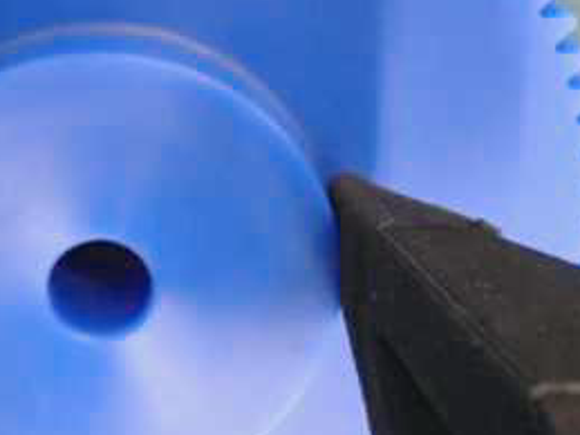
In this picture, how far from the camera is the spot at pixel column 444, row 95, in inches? That's 6.4 in.
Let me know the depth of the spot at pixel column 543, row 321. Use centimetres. That's 11.6 cm.
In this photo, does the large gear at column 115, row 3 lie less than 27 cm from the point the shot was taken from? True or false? True
